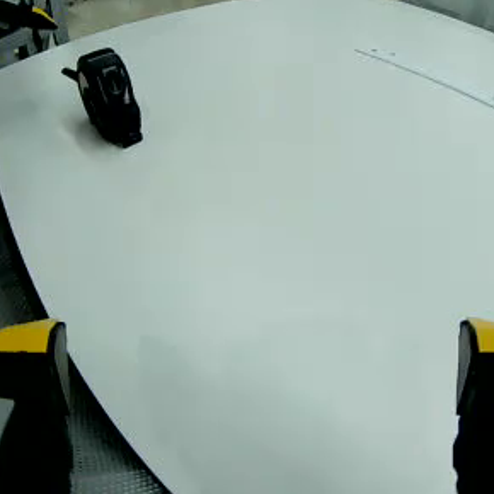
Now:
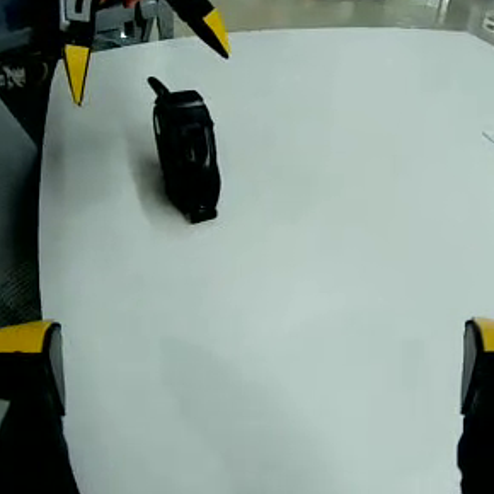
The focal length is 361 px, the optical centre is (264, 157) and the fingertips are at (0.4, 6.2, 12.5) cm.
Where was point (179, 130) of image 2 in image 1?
[100, 75]
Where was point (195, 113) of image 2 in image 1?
[110, 60]
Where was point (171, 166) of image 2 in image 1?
[97, 105]
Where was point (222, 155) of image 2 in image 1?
[136, 103]
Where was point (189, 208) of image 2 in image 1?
[120, 139]
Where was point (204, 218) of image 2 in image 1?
[133, 142]
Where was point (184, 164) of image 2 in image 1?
[109, 98]
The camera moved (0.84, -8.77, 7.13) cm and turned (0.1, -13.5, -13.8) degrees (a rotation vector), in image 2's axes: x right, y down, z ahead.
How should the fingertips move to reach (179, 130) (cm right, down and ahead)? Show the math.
Match in image 1: (100, 75)
Lens distortion: too large to triangulate
Estimated depth ≈ 28.3 cm
Right of the camera ≈ -6.8 cm
Down from the camera ≈ -2.2 cm
From the fingertips = (right, down, depth) − fingertips = (-6.8, -2.2, 28.3) − (0.4, 6.2, 12.5) = (-7.2, -8.4, 15.8) cm
Between the fingers? no
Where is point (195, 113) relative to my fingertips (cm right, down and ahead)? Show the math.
Match in image 1: (110, 60)
Lens distortion: too large to triangulate
Estimated depth ≈ 28.9 cm
Right of the camera = (x − centre x) × depth ÷ focal length = (195 − 264) × 28.9 ÷ 361 = -5.5 cm
Down from the camera = (y − centre y) × depth ÷ focal length = (113 − 157) × 28.9 ÷ 361 = -3.5 cm
From the fingertips = (right, down, depth) − fingertips = (-5.5, -3.5, 28.9) − (0.4, 6.2, 12.5) = (-5.9, -9.7, 16.4) cm
Between the fingers? no
